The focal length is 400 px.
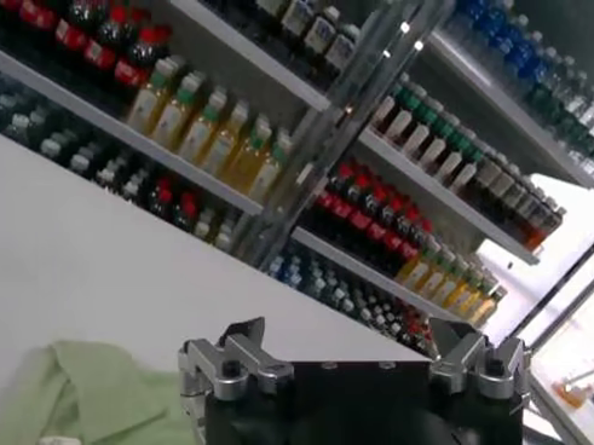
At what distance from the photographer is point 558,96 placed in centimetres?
123.1

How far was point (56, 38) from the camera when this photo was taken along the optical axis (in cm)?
99.1

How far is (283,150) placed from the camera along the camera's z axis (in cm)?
115.8

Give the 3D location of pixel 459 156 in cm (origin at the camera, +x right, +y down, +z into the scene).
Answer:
(52.2, -21.2, 125.0)

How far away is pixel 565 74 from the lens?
3.866 feet

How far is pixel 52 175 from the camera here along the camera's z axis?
0.549 m

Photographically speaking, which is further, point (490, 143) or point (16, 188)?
point (490, 143)

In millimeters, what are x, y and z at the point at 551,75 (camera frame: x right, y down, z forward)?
(810, -468, 1214)

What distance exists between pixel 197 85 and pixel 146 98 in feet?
0.435

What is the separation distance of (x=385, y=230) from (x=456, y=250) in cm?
38.3

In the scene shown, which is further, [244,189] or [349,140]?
[244,189]

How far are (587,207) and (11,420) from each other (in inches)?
91.90

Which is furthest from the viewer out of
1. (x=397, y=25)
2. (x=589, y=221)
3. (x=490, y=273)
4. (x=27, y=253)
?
(x=589, y=221)

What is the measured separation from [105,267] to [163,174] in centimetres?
85.8

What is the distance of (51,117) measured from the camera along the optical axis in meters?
1.195

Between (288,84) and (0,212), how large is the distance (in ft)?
2.588

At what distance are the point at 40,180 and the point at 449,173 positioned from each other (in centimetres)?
113.5

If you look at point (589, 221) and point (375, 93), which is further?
point (589, 221)

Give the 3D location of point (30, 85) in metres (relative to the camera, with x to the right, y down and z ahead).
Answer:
(-0.644, -0.333, 1.016)

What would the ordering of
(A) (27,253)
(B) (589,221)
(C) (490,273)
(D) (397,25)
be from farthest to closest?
(B) (589,221), (C) (490,273), (D) (397,25), (A) (27,253)

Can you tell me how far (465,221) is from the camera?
1.698m

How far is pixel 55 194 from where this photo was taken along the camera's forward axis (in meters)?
0.519

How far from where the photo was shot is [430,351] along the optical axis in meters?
1.470
